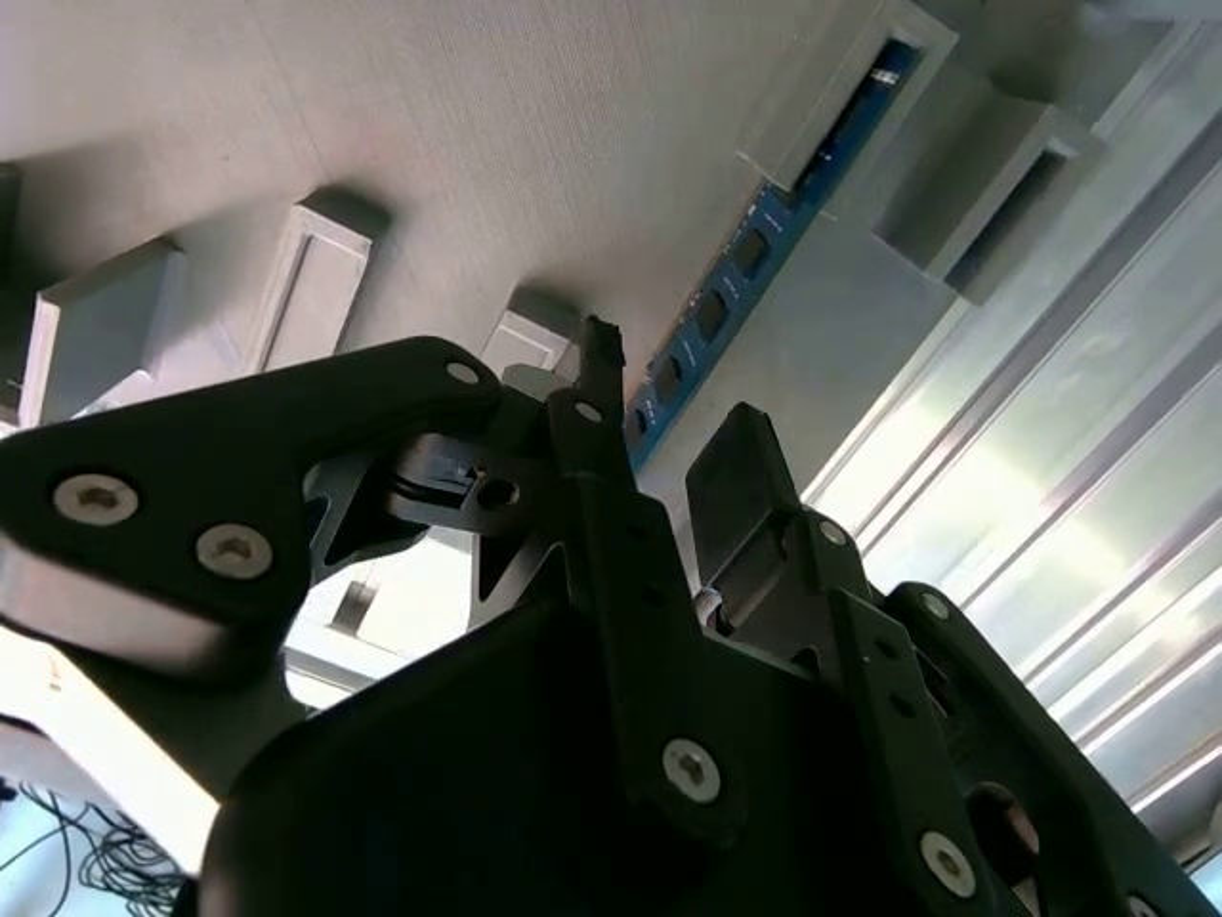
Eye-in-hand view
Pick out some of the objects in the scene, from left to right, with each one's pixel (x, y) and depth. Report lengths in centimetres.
- gray rectangular slot block: [86, 339]; 14.7 cm
- gray rectangular slot block: [323, 256]; 15.7 cm
- gray rectangular slot block: [537, 329]; 16.4 cm
- blue RAM module: [764, 239]; 14.8 cm
- gray rectangular slot block: [812, 85]; 13.8 cm
- gray rectangular slot block: [972, 180]; 14.3 cm

